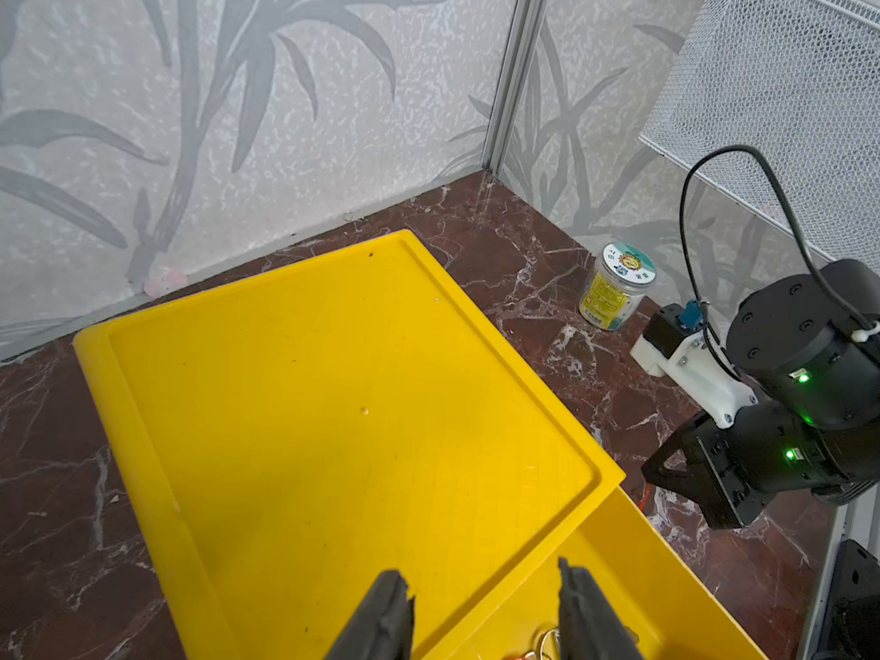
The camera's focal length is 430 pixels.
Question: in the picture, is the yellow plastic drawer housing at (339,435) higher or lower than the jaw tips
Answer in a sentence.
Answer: In the picture, the yellow plastic drawer housing at (339,435) appears higher than the jaw tips.

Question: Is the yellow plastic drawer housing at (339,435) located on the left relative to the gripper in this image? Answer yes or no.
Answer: yes

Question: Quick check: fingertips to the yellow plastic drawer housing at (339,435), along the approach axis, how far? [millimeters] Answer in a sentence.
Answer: Looking down the gripper's axis, the fingertips are behind the yellow plastic drawer housing at (339,435) by 100 millimeters.

